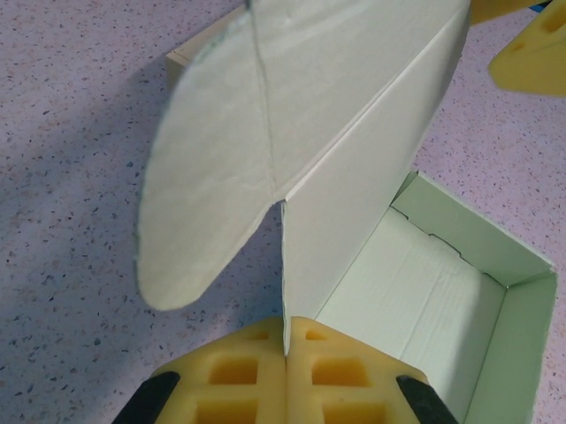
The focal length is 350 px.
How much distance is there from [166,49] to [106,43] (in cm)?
4.6

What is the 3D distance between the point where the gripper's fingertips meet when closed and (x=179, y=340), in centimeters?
11.1

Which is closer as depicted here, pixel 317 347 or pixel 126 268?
pixel 317 347

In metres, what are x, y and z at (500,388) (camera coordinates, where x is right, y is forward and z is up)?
(0.122, 0.191, -0.099)

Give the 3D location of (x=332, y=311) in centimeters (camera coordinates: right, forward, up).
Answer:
(3.0, 20.7, -6.0)

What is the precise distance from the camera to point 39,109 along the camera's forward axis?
23.0cm

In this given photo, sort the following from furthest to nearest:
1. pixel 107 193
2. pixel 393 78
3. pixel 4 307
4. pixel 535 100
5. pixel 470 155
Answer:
pixel 535 100 > pixel 470 155 > pixel 107 193 > pixel 4 307 > pixel 393 78

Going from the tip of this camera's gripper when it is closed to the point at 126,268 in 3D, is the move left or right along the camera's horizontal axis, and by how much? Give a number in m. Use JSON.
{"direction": "left", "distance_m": 0.090}

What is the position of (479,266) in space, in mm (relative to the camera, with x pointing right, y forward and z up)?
(139, 242, -39)

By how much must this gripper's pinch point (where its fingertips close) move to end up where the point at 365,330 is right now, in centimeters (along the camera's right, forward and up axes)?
(4.8, 11.3, -3.7)

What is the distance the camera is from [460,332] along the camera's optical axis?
219mm

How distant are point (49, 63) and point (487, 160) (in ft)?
1.20

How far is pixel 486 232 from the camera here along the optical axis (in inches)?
8.72

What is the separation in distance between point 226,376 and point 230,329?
124 millimetres

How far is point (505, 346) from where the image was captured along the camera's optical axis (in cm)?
20.6

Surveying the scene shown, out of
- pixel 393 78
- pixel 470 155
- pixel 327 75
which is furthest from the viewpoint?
pixel 470 155

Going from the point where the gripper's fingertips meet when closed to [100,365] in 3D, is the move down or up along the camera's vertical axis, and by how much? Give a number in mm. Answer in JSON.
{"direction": "down", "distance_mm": 42}

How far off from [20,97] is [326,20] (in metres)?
0.25

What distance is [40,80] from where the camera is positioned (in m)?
0.24

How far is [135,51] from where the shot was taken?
0.903ft

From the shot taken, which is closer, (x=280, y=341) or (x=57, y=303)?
(x=280, y=341)

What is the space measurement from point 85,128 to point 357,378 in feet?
0.78

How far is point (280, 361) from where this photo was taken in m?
0.07

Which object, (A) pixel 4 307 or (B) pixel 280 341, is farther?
(A) pixel 4 307

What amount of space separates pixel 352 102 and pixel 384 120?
3.3cm

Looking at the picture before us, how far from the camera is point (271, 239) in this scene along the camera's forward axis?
0.729 ft

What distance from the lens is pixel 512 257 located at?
22.2cm
